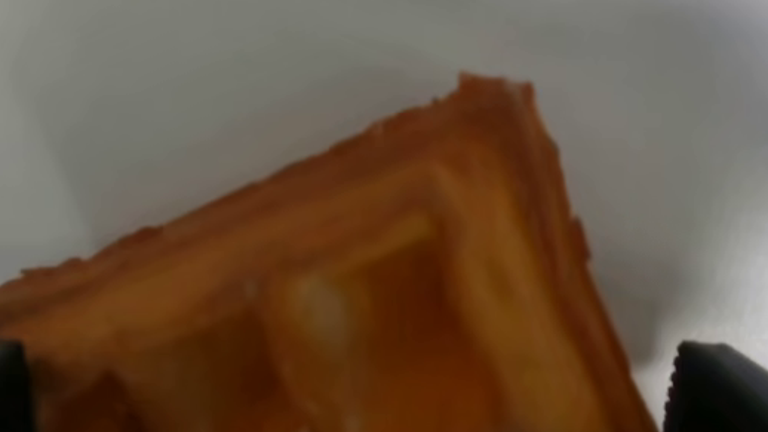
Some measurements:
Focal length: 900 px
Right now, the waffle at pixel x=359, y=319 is 2.4 centimetres from the gripper tips.
